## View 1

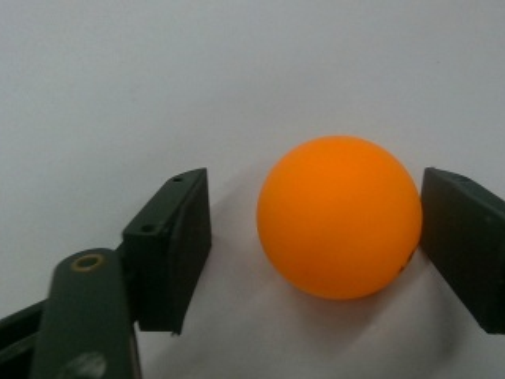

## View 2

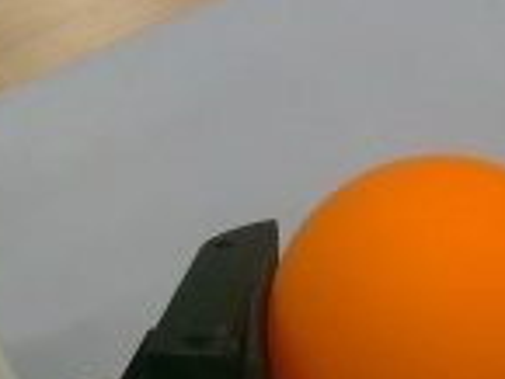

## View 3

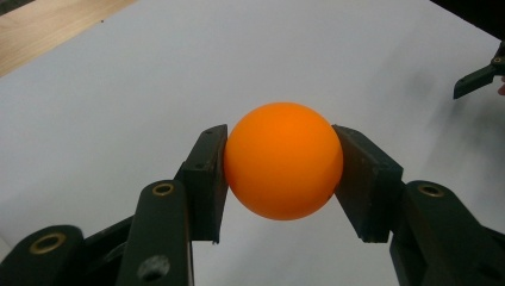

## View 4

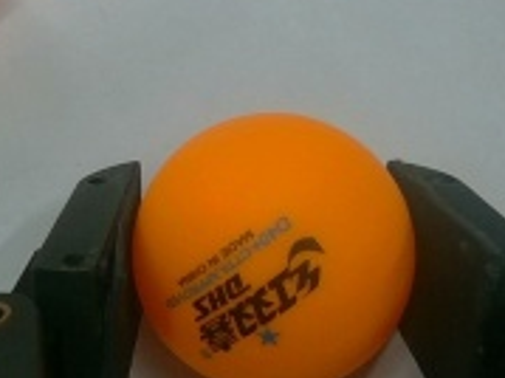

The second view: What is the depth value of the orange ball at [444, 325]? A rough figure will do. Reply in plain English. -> I'd say 8 centimetres.
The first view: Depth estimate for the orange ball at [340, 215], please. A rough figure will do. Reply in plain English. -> About 7 centimetres from the camera.
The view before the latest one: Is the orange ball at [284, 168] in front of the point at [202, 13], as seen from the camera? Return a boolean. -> True
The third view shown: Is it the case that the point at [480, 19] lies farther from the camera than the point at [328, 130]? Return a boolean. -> True
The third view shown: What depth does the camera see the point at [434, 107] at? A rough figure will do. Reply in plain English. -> It's about 32 centimetres away.
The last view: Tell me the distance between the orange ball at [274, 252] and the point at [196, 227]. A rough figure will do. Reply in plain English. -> Estimated: 1 centimetre.
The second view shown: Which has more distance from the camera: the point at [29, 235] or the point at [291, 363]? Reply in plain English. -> The more distant is the point at [29, 235].
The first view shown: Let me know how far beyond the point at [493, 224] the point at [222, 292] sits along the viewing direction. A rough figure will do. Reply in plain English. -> Close to 4 centimetres.
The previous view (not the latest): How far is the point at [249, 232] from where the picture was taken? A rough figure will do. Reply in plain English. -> I'd say 23 centimetres.
